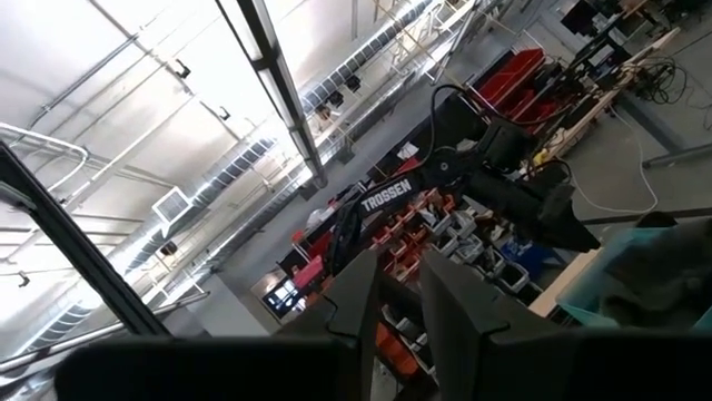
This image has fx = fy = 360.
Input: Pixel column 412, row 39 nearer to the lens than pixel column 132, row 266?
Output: nope
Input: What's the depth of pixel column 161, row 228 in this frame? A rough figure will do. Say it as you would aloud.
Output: twelve feet
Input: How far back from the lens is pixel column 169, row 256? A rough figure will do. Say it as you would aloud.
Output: fourteen feet
